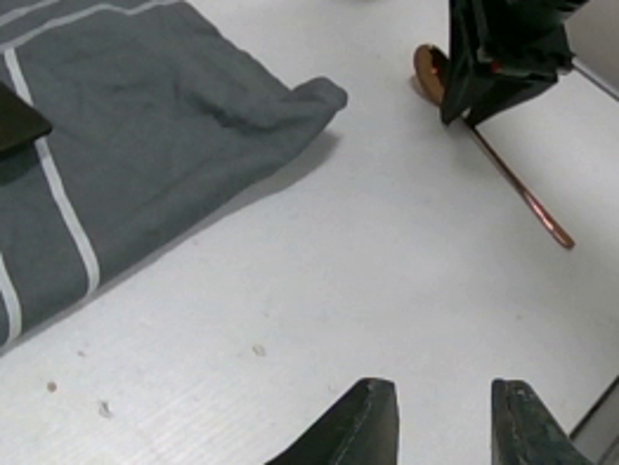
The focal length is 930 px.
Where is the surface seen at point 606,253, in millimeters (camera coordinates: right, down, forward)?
(220, 15, 664)

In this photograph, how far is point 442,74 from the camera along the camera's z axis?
72.7 cm

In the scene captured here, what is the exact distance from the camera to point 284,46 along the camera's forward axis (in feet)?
2.389

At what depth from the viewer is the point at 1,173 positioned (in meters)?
0.554

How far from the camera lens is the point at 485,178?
0.687 m

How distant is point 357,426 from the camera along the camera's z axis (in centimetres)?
11.8

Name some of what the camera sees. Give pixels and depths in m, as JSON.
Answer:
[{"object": "spoon", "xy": [523, 192], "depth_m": 0.684}]

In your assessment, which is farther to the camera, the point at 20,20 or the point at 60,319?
the point at 20,20

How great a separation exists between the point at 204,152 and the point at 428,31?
293 mm

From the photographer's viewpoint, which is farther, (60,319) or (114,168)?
(114,168)

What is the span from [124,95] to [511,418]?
20.96 inches

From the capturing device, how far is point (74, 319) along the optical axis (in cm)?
50.4

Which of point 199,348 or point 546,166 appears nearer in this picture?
point 199,348

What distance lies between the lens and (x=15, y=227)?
0.527 m

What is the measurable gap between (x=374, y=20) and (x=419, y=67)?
8.0 cm

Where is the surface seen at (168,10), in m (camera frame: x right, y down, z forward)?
(-0.096, -0.156, 0.694)

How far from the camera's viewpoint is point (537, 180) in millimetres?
703

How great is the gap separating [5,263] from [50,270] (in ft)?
0.072
